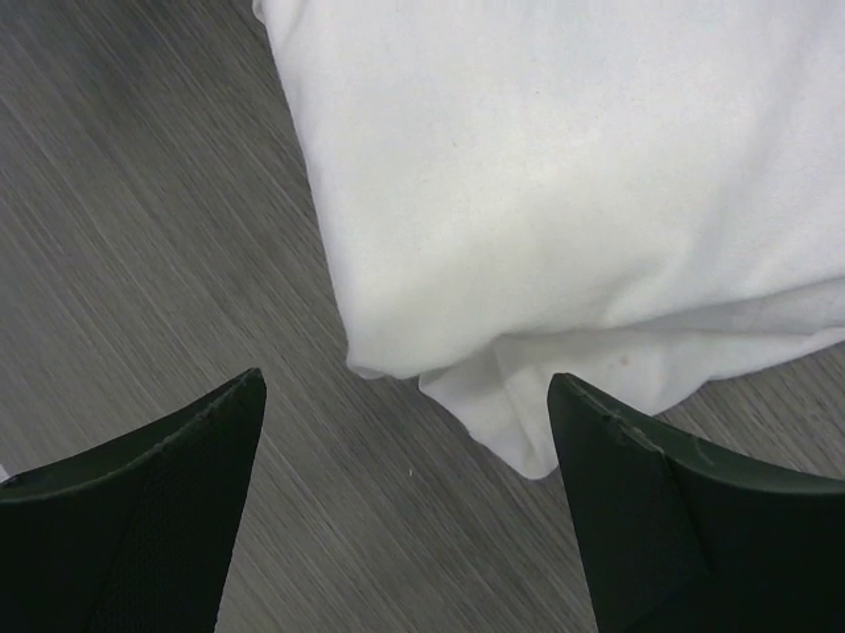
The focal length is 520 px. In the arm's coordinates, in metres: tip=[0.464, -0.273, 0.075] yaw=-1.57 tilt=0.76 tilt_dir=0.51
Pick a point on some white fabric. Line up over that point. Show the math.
White fabric: pixel (590, 190)
Where the gripper would land: (412, 382)
Gap right in the picture ≈ 0.044 m
Gap up in the picture ≈ 0.054 m
Picture right, in the arm's axes = (cos(yaw), sin(yaw)) = (cos(-1.57), sin(-1.57)) = (0.001, -1.000)
Picture up, in the arm's axes = (-sin(yaw), cos(yaw)) = (1.000, 0.001)
Move = gap right × picture right + gap up × picture up = 0.044 × (0.001, -1.000) + 0.054 × (1.000, 0.001) = (0.054, -0.044) m
Goal = tip + move = (0.464, -0.273) + (0.054, -0.044) = (0.518, -0.317) m
Distance to move = √(0.054² + (-0.044)²) = 0.070 m
Lined up before the move (within 0.02 m)? 0.070 ≥ 0.02, so no
